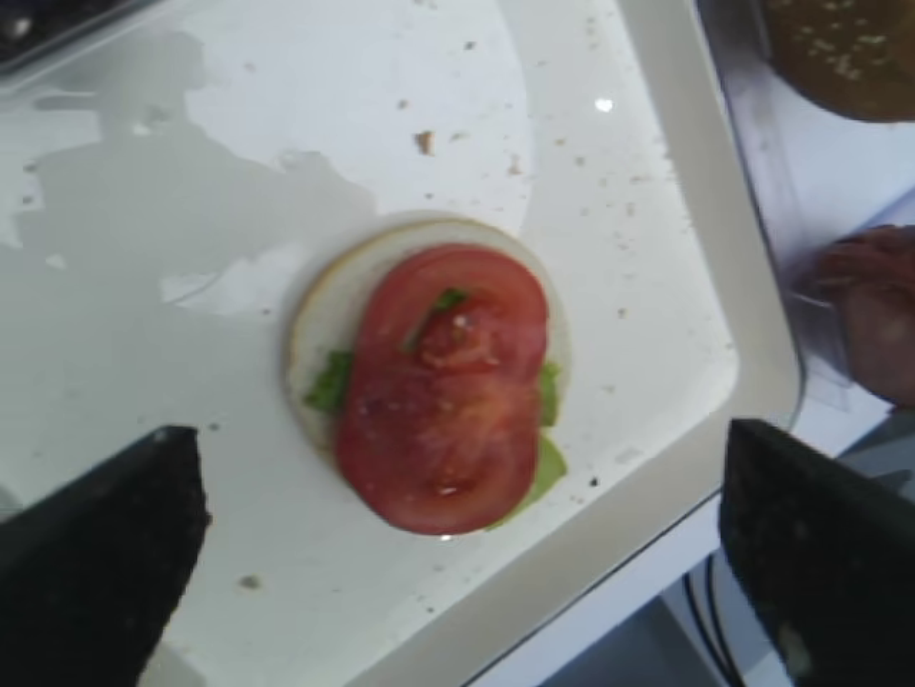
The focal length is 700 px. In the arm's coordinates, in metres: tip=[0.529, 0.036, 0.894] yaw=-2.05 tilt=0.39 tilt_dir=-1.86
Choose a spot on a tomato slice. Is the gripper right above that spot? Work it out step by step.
Tomato slice: pixel (443, 388)
Where the gripper would land: (340, 321)
Offset right in the image ≈ 0.026 m
Offset up in the image ≈ -0.019 m
Image right, in the arm's axes = (cos(yaw), sin(yaw)) = (cos(-2.05), sin(-2.05)) = (-0.461, -0.887)
Image up, in the arm's axes = (-sin(yaw), cos(yaw)) = (0.887, -0.461)
Move = offset right × image right + offset up × image up = 0.026 × (-0.461, -0.887) + (-0.019) × (0.887, -0.461) = (-0.029, -0.014) m
Goal = tip + move = (0.529, 0.036) + (-0.029, -0.014) = (0.500, 0.022) m
Distance to move = √((-0.029)² + (-0.014)²) = 0.032 m
Lined up (within 0.02 m)? 0.032 ≥ 0.02, so no
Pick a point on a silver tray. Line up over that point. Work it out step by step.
Silver tray: pixel (714, 358)
Where the gripper would land: (340, 321)
Offset right in the image ≈ 0.155 m
Offset up in the image ≈ -0.040 m
Image right, in the arm's axes = (cos(yaw), sin(yaw)) = (cos(-2.05), sin(-2.05)) = (-0.461, -0.887)
Image up, in the arm's axes = (-sin(yaw), cos(yaw)) = (0.887, -0.461)
Move = offset right × image right + offset up × image up = 0.155 × (-0.461, -0.887) + (-0.040) × (0.887, -0.461) = (-0.107, -0.119) m
Goal = tip + move = (0.529, 0.036) + (-0.107, -0.119) = (0.422, -0.083) m
Distance to move = √((-0.107)² + (-0.119)²) = 0.160 m
Lined up before moving (within 0.02 m)? 0.160 ≥ 0.02, so no
